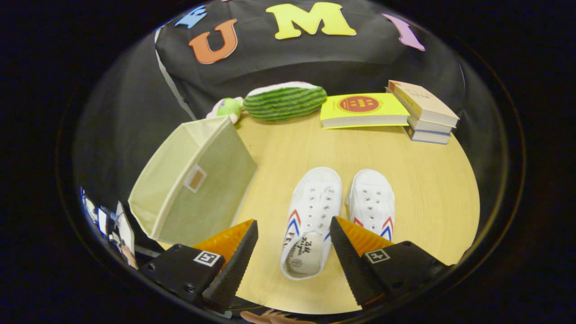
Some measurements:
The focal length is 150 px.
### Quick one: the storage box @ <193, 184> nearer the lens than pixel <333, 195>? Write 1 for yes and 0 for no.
1

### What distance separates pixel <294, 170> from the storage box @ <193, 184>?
About 22.2 cm.

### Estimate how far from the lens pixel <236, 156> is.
Roughly 27.1 cm.

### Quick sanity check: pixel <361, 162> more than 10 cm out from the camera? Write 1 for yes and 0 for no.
1

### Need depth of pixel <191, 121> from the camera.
80.6 cm, roughly.

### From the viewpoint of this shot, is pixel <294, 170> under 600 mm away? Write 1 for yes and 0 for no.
1

